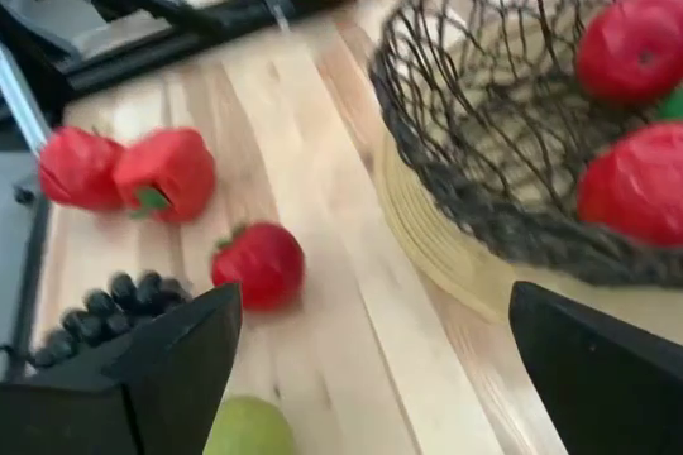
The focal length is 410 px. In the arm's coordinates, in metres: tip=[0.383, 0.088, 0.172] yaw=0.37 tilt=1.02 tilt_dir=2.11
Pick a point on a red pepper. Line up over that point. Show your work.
Red pepper: pixel (163, 171)
Spot straight below the gripper: (432, 430)
Gap right in the picture ≈ -0.188 m
Gap up in the picture ≈ 0.190 m
Picture right, in the arm's axes = (cos(yaw), sin(yaw)) = (cos(0.37), sin(0.37)) = (0.932, 0.362)
Picture up, in the arm's axes = (-sin(yaw), cos(yaw)) = (-0.362, 0.932)
Move = gap right × picture right + gap up × picture up = -0.188 × (0.932, 0.362) + 0.190 × (-0.362, 0.932) = (-0.244, 0.109) m
New position = tip + move = (0.383, 0.088) + (-0.244, 0.109) = (0.139, 0.197) m
Distance to move = √((-0.244)² + 0.109²) = 0.267 m
Already lined up (within 0.02 m)? 0.267 ≥ 0.02, so no
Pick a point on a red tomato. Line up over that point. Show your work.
Red tomato: pixel (644, 39)
Spot straight below the gripper: (432, 430)
Gap right in the picture ≈ 0.181 m
Gap up in the picture ≈ 0.227 m
Picture right, in the arm's axes = (cos(yaw), sin(yaw)) = (cos(0.37), sin(0.37)) = (0.932, 0.362)
Picture up, in the arm's axes = (-sin(yaw), cos(yaw)) = (-0.362, 0.932)
Move = gap right × picture right + gap up × picture up = 0.181 × (0.932, 0.362) + 0.227 × (-0.362, 0.932) = (0.087, 0.277) m
New position = tip + move = (0.383, 0.088) + (0.087, 0.277) = (0.470, 0.365) m
Distance to move = √(0.087² + 0.277²) = 0.290 m
Already lined up (within 0.02 m)? 0.290 ≥ 0.02, so no
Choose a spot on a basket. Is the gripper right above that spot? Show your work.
Basket: pixel (501, 130)
Spot straight below the gripper: (432, 430)
Gap right in the picture ≈ 0.090 m
Gap up in the picture ≈ 0.235 m
Picture right, in the arm's axes = (cos(yaw), sin(yaw)) = (cos(0.37), sin(0.37)) = (0.932, 0.362)
Picture up, in the arm's axes = (-sin(yaw), cos(yaw)) = (-0.362, 0.932)
Move = gap right × picture right + gap up × picture up = 0.090 × (0.932, 0.362) + 0.235 × (-0.362, 0.932) = (-0.001, 0.252) m
New position = tip + move = (0.383, 0.088) + (-0.001, 0.252) = (0.382, 0.340) m
Distance to move = √((-0.001)² + 0.252²) = 0.252 m
Lined up (within 0.02 m)? 0.252 ≥ 0.02, so no
